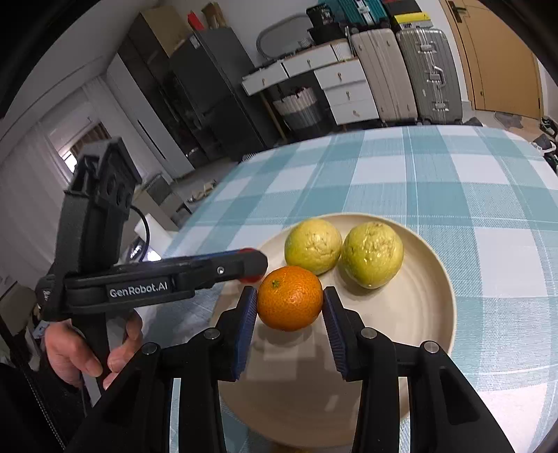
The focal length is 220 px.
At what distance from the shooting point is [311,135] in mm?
1593

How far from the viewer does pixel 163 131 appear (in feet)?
7.208

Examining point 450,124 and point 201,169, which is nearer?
point 450,124

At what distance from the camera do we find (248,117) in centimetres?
163.9

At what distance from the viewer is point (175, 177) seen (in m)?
2.895

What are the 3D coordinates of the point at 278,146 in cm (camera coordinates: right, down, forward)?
(-9.9, -87.3, 184.4)

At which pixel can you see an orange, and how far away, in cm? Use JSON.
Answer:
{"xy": [290, 297], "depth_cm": 11.3}

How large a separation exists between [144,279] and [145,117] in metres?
3.195

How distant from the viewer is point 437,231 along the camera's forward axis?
16.8 centimetres

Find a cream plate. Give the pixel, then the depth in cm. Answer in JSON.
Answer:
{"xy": [432, 307], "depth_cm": 12.1}

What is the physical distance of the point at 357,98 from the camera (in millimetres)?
1214

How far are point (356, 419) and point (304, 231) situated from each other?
0.485ft

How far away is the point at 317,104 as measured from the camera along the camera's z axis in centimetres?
145.3

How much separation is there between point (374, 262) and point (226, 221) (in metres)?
0.276

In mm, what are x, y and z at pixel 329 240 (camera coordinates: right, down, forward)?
(32, -1, 168)

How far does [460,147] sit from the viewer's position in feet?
0.740

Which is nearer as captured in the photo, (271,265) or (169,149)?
(271,265)

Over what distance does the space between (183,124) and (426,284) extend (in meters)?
2.743

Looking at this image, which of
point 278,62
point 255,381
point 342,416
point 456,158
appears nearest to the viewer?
point 342,416
